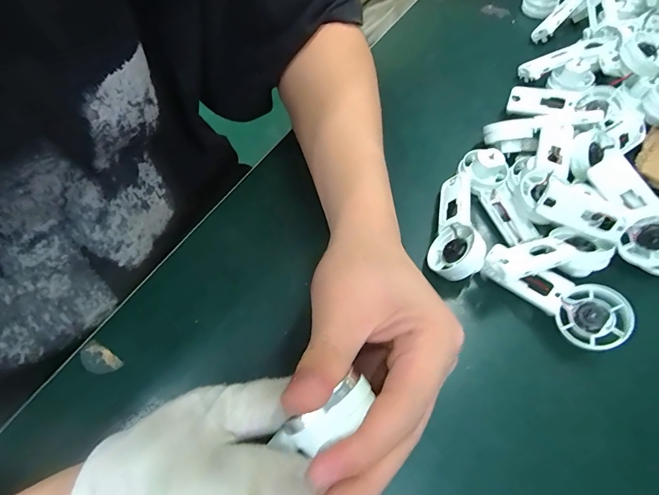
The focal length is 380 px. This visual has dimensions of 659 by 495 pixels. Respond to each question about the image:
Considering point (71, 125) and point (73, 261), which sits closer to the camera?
point (71, 125)

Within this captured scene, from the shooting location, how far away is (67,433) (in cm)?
23.0

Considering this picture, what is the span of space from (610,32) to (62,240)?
0.536m

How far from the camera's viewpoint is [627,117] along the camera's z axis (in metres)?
0.346

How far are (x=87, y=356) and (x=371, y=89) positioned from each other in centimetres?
28.4

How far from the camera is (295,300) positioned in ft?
0.884

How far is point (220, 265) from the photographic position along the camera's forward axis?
0.284 meters

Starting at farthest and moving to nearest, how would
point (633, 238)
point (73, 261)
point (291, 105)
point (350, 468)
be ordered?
1. point (291, 105)
2. point (73, 261)
3. point (633, 238)
4. point (350, 468)

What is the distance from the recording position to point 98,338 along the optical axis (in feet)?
0.853

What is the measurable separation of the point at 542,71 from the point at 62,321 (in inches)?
18.98

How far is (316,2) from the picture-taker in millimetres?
283

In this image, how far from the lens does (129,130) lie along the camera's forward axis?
0.866 ft

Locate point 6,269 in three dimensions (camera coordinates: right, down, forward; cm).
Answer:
(-21.6, 1.5, 25.1)

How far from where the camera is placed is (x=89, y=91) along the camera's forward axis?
0.724 ft

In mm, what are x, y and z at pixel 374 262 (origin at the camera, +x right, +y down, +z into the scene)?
(24, 8, 196)

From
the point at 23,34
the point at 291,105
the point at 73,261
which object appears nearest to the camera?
the point at 23,34

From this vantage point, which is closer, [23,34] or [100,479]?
[100,479]

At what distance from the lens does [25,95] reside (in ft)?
0.630

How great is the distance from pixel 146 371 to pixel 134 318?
41 millimetres

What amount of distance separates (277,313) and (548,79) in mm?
354

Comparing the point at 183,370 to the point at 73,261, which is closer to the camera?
the point at 183,370

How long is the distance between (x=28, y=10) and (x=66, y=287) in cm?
18.5

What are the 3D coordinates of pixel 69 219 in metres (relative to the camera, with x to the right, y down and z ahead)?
(-0.190, -0.020, 0.274)
